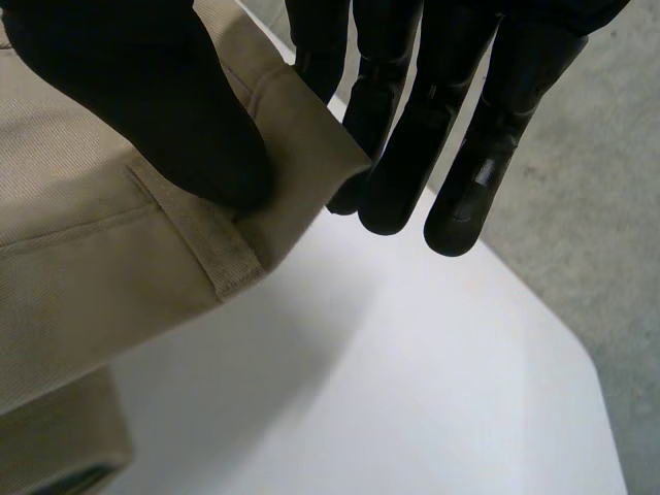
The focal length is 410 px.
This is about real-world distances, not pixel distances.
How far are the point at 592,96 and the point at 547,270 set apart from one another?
227 mm

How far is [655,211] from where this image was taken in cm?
48.1

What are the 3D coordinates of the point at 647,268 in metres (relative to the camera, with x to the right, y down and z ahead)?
(0.401, 0.031, 0.503)

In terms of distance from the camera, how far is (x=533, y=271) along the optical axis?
0.566 meters

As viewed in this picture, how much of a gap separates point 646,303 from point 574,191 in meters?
0.172

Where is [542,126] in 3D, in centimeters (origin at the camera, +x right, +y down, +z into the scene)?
(27.2, -14.8, 50.6)

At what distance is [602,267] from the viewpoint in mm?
525

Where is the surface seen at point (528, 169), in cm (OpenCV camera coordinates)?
(26.5, -9.8, 52.9)

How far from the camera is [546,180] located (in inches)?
20.65

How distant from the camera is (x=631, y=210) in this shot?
1.613 feet

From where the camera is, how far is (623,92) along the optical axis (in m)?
0.459

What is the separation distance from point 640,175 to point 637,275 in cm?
12.8

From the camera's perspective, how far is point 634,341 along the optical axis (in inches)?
21.12

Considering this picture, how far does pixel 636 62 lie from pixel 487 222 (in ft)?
0.797

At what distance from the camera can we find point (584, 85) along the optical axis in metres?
0.473

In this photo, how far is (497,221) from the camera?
1.863 ft

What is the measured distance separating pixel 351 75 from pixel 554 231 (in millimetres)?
360

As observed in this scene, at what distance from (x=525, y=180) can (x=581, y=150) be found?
0.072 metres
